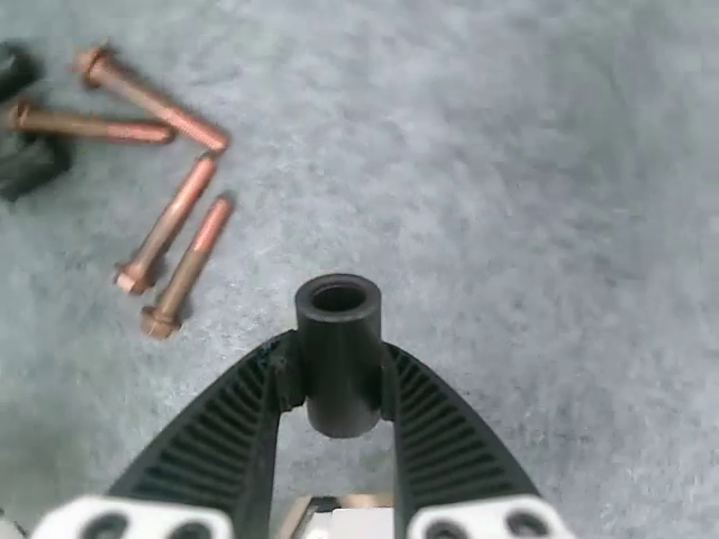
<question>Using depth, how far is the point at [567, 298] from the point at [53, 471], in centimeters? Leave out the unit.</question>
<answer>28.8</answer>
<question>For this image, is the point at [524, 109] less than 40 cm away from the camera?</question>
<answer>Yes</answer>
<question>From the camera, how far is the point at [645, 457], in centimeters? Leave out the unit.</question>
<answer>26.8</answer>
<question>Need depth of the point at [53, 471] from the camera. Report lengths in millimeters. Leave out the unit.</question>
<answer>275</answer>
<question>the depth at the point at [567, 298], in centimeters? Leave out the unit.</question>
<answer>25.6</answer>
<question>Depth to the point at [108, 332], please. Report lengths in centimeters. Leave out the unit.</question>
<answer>26.3</answer>
